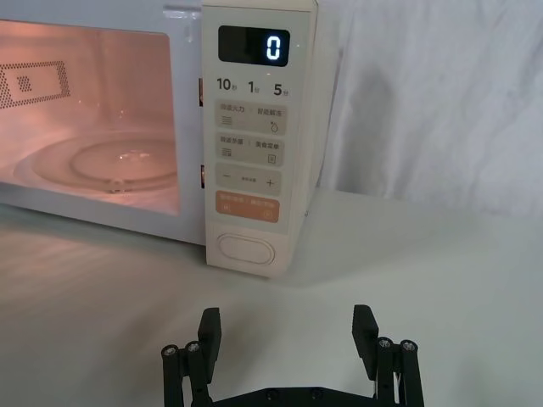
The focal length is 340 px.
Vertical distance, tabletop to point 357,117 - 10.2 cm
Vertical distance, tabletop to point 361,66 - 18.4 cm
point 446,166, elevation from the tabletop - 4.1 cm
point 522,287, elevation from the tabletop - 0.0 cm
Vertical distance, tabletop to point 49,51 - 17.3 cm
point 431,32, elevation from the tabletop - 24.2 cm
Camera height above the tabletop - 23.3 cm
